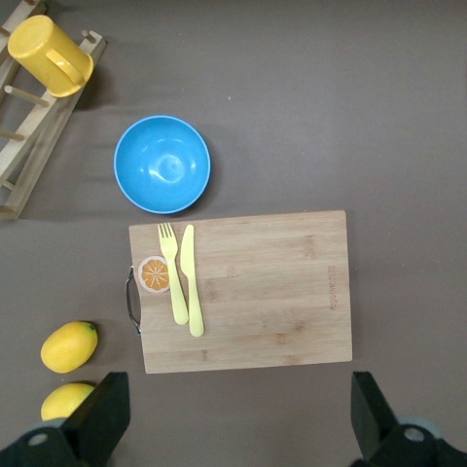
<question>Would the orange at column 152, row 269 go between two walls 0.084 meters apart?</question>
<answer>yes</answer>
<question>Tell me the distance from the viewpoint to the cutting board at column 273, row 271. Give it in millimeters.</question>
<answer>around 574 millimeters</answer>
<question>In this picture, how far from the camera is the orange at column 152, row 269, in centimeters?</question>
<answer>around 57 centimeters</answer>
